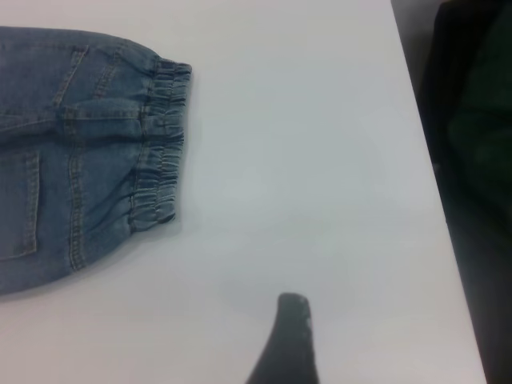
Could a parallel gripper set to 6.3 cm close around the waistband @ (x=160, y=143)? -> yes
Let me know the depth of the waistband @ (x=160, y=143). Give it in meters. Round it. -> 0.52 m
